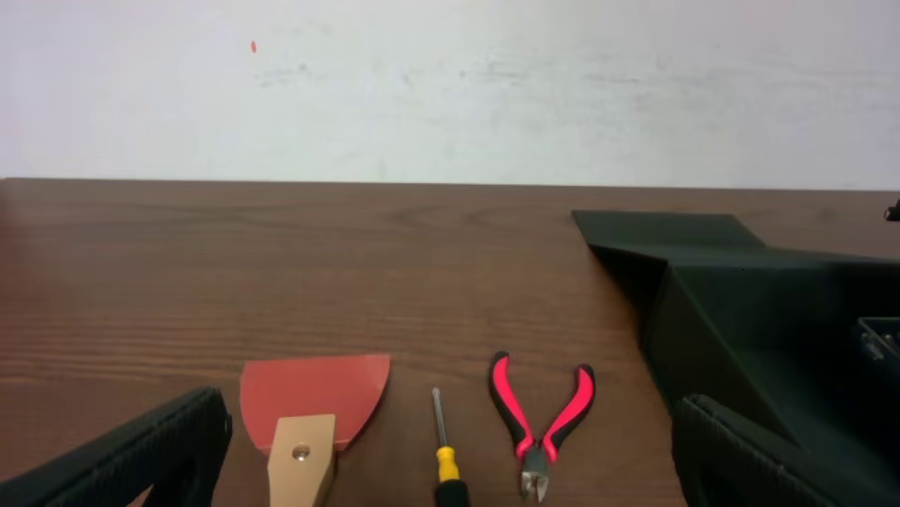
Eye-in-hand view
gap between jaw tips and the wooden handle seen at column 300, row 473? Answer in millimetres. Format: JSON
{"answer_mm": 189}
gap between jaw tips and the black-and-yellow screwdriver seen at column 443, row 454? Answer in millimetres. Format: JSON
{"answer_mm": 188}
